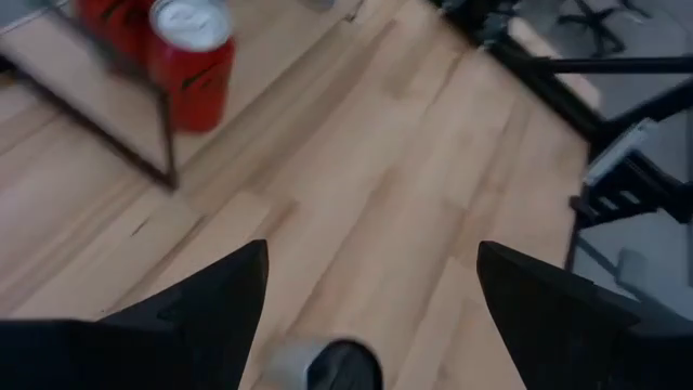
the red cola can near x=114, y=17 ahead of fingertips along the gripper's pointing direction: 20.4 centimeters.
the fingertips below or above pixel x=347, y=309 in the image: Above.
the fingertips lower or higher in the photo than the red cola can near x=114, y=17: Lower.
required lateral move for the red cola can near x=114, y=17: Left.
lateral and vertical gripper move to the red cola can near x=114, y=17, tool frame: 19.3 centimeters to the left / 9.5 centimeters up.
